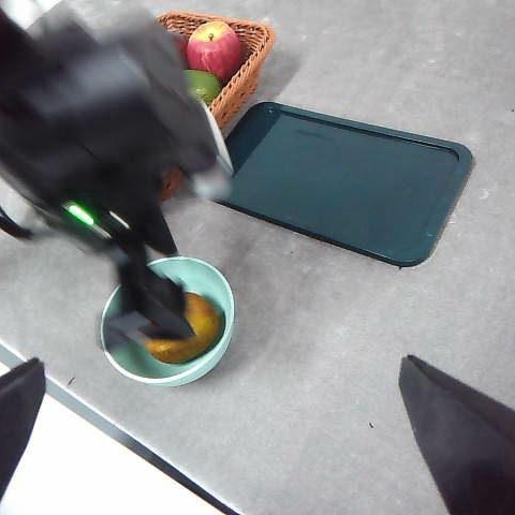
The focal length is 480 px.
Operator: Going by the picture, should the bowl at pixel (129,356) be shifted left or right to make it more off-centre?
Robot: left
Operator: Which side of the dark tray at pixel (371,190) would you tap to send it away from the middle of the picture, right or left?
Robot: left
